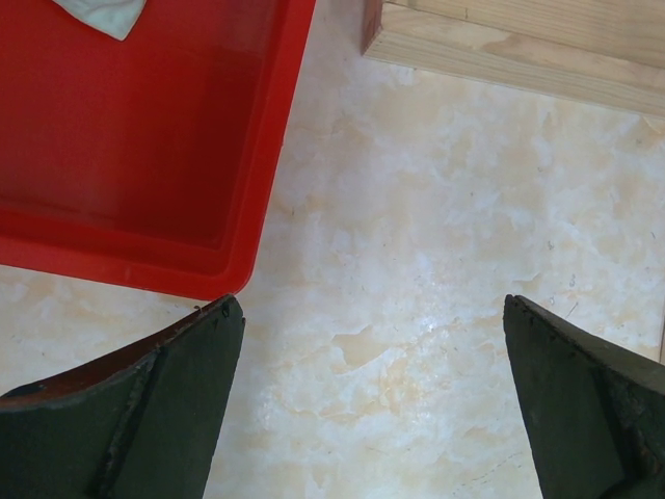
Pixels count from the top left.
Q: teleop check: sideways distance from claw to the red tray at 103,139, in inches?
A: Estimate: 6.7 inches left.
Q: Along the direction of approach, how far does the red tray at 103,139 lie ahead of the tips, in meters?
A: 0.152 meters more.
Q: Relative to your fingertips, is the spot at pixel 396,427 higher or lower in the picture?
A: The spot at pixel 396,427 is lower in the picture.
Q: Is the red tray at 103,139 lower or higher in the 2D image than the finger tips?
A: In the 2D image, the red tray at 103,139 appears higher than the finger tips.
